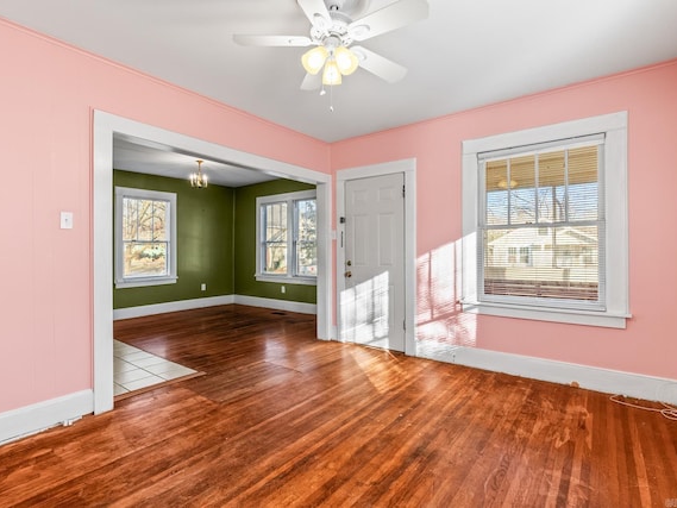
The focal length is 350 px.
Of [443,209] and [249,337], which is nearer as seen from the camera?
[443,209]

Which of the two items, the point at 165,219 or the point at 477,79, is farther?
the point at 165,219

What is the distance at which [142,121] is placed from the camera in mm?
2871

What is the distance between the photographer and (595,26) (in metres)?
2.36

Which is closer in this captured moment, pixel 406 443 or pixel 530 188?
pixel 406 443

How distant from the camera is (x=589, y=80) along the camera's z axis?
10.2 feet

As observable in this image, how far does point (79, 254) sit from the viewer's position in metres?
2.53

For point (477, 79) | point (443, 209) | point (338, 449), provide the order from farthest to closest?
point (443, 209)
point (477, 79)
point (338, 449)

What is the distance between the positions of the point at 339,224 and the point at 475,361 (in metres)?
2.32

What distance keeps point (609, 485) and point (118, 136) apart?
3918 millimetres

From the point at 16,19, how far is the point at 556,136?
166 inches

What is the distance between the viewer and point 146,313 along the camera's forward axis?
20.7 feet

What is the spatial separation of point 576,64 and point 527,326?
229 centimetres

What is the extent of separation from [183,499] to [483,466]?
1.61 metres

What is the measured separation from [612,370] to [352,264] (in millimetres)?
2808

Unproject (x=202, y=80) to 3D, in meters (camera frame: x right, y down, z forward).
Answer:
(-1.17, -1.50, 3.02)

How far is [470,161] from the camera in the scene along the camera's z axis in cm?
374

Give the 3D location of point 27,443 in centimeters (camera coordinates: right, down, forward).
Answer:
(-196, 119, 219)

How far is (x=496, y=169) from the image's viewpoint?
12.0ft

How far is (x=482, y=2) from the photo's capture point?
2.11 meters

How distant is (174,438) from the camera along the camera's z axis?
227cm

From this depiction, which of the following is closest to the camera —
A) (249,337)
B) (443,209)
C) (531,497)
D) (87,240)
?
(531,497)

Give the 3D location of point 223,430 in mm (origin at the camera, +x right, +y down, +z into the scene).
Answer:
(-788, 1198, 2384)
